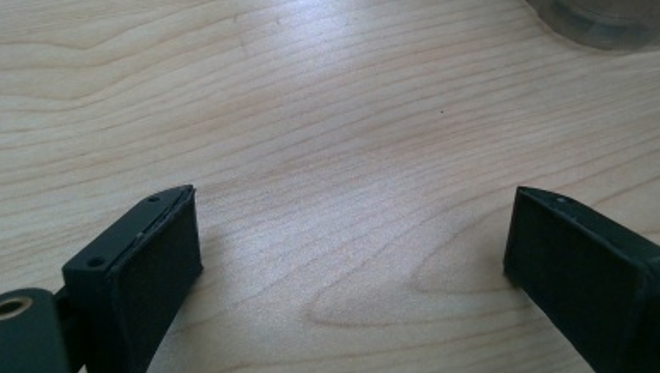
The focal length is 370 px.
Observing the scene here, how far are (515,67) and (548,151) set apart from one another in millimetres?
37

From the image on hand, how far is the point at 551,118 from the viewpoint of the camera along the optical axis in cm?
12.6

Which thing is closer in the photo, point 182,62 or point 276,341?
point 276,341

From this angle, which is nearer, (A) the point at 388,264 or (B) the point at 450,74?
(A) the point at 388,264

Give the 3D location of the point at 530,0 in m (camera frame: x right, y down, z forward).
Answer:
(0.082, -0.076, 0.152)

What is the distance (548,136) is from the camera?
12.3cm

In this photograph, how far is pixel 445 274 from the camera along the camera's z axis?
100mm

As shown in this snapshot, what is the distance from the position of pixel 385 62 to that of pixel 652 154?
0.091 metres

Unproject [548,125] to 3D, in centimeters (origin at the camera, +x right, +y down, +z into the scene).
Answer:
(7.2, -2.0, 12.4)

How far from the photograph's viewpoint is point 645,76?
13.6cm

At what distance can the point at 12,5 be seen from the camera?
14.6cm

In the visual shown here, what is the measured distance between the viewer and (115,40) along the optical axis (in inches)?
5.43

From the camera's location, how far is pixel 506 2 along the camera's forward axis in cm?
15.4

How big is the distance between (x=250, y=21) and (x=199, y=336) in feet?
0.380

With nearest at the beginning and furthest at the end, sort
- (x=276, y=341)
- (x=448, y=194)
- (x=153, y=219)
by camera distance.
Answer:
(x=153, y=219) < (x=276, y=341) < (x=448, y=194)

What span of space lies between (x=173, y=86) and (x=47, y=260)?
67 millimetres

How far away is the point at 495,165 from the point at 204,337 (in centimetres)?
9.7

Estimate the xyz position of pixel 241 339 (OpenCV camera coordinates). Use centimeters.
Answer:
(-2.2, 3.8, 9.0)

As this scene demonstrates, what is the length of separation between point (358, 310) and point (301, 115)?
0.065 m

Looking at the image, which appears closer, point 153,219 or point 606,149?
point 153,219

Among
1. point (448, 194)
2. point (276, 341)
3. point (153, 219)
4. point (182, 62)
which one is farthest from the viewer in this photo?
point (182, 62)

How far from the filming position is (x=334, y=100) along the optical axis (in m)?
0.127

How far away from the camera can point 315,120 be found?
0.402 feet
